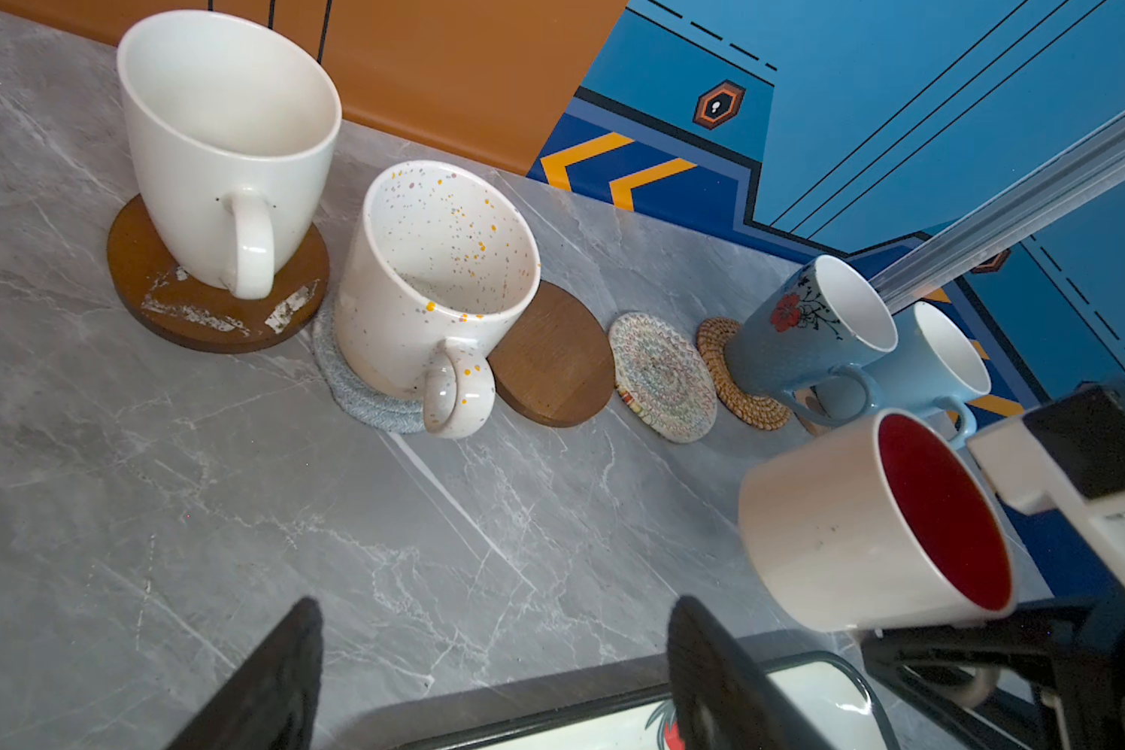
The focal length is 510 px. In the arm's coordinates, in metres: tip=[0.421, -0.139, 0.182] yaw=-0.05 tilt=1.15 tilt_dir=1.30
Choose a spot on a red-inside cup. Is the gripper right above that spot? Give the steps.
Red-inside cup: at (945, 509)
Where the gripper would land: (319, 694)
Error right in the picture ≈ 0.263 m
Error up in the picture ≈ 0.069 m
Picture right, in the arm's axes = (cos(yaw), sin(yaw)) = (cos(-0.05), sin(-0.05)) = (0.999, -0.050)
Picture up, in the arm's axes = (-sin(yaw), cos(yaw)) = (0.050, 0.999)
Move = error right × picture right + error up × picture up = 0.263 × (0.999, -0.050) + 0.069 × (0.050, 0.999) = (0.266, 0.056) m
New position = tip + move = (0.421, -0.139) + (0.266, 0.056) = (0.687, -0.083) m
Distance to move = √(0.266² + 0.056²) = 0.272 m
Lined up (within 0.02 m)? 0.272 ≥ 0.02, so no
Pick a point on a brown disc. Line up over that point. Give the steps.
Brown disc: at (553, 371)
Where the gripper would land: (319, 694)
Error right in the picture ≈ 0.118 m
Error up in the picture ≈ 0.175 m
Picture right, in the arm's axes = (cos(yaw), sin(yaw)) = (cos(-0.05), sin(-0.05)) = (0.999, -0.050)
Picture up, in the arm's axes = (-sin(yaw), cos(yaw)) = (0.050, 0.999)
Move = error right × picture right + error up × picture up = 0.118 × (0.999, -0.050) + 0.175 × (0.050, 0.999) = (0.127, 0.169) m
New position = tip + move = (0.421, -0.139) + (0.127, 0.169) = (0.548, 0.030) m
Distance to move = √(0.127² + 0.169²) = 0.211 m
Already lined up (within 0.02 m)? 0.211 ≥ 0.02, so no
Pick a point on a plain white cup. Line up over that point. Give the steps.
Plain white cup: at (874, 544)
Where the gripper would land: (319, 694)
Error right in the picture ≈ 0.191 m
Error up in the picture ≈ 0.046 m
Picture right, in the arm's axes = (cos(yaw), sin(yaw)) = (cos(-0.05), sin(-0.05)) = (0.999, -0.050)
Picture up, in the arm's axes = (-sin(yaw), cos(yaw)) = (0.050, 0.999)
Move = error right × picture right + error up × picture up = 0.191 × (0.999, -0.050) + 0.046 × (0.050, 0.999) = (0.193, 0.036) m
New position = tip + move = (0.421, -0.139) + (0.193, 0.036) = (0.614, -0.103) m
Distance to move = √(0.193² + 0.036²) = 0.196 m
Already lined up (within 0.02 m)? 0.196 ≥ 0.02, so no
